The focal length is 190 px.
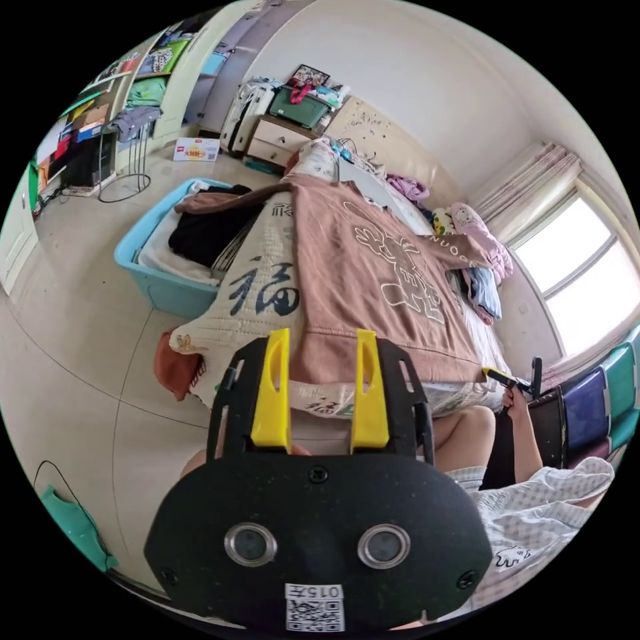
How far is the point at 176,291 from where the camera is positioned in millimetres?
468

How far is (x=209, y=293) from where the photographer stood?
471mm

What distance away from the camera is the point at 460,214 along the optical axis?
60.48 inches

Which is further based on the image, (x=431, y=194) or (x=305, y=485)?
(x=431, y=194)

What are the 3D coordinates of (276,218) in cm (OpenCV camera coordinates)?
(-10.5, -24.6, 41.0)

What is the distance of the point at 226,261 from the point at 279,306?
17.69 inches

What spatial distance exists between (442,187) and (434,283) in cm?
260.2

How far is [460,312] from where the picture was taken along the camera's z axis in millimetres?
702

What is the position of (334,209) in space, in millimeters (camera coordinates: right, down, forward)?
(44, -337, 518)

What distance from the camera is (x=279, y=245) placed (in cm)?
34.0

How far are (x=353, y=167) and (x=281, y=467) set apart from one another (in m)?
1.849

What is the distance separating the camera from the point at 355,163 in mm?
1466

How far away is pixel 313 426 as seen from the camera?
0.748 m

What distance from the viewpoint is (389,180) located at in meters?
1.845

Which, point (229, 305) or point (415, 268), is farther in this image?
point (415, 268)

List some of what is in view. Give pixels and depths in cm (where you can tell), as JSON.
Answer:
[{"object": "blue laundry tub", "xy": [141, 270]}, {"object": "bed", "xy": [267, 293], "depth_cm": 27.5}, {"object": "curtained window", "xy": [575, 267]}, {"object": "nightstand", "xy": [277, 137]}]

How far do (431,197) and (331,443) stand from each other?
309.5cm

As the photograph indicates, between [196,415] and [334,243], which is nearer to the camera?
[334,243]
